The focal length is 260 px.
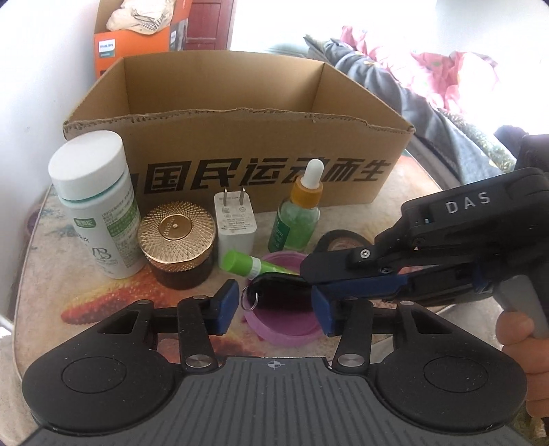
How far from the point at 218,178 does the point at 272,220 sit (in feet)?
0.231

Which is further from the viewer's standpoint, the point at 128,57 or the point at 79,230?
the point at 128,57

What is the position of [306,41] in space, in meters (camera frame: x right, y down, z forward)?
(0.157, -0.963, 1.085)

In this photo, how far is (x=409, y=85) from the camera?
62.5cm

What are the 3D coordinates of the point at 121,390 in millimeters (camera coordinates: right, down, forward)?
(-36, 39, 43)

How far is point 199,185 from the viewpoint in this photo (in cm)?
19.0

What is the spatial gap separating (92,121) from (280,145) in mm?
132

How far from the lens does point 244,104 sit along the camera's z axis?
349mm

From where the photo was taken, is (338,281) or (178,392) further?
(338,281)

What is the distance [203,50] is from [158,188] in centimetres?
21.8

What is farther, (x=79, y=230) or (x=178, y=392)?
(x=79, y=230)

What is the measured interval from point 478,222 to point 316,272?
0.082 m

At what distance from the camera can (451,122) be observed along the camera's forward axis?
429mm

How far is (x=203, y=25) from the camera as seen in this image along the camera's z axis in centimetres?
135.1

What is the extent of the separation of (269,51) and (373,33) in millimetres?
1122

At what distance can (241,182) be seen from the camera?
0.663 ft

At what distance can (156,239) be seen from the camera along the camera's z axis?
5.99 inches

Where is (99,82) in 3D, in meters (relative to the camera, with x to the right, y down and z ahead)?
(-0.162, -0.132, 0.167)

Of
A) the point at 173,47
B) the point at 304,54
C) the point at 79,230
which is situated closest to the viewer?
the point at 79,230

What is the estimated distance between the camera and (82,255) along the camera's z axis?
0.566ft

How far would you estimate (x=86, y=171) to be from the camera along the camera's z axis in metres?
0.101

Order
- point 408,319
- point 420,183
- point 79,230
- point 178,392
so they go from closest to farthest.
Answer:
1. point 178,392
2. point 408,319
3. point 79,230
4. point 420,183
